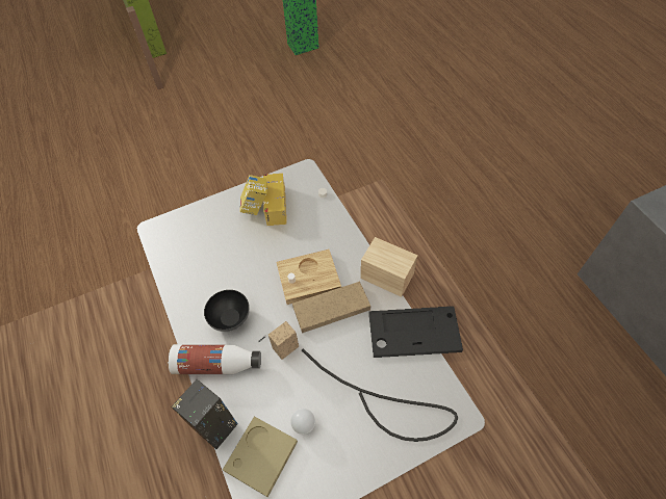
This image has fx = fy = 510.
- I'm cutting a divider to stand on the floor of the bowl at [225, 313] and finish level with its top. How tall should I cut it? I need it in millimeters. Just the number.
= 33
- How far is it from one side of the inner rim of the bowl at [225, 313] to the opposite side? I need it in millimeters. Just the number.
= 79
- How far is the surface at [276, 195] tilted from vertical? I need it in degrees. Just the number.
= 90
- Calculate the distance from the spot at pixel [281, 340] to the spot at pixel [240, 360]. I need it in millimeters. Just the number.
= 78
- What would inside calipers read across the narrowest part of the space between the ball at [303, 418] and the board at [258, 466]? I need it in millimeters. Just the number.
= 9
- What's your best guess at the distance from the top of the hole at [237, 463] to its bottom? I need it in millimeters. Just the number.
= 5
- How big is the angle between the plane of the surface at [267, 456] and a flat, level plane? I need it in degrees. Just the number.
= 0
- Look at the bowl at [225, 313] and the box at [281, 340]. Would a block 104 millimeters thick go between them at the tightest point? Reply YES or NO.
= NO
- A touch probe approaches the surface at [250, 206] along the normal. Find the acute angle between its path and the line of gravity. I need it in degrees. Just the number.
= 89
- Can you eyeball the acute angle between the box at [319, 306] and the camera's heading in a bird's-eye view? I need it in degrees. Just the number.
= 73
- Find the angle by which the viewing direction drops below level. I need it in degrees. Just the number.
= 56
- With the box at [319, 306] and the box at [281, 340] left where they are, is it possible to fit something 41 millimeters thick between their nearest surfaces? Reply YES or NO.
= NO
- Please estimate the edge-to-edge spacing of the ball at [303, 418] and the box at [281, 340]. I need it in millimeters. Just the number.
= 100
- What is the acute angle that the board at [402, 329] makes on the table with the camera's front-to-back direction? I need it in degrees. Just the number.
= 89
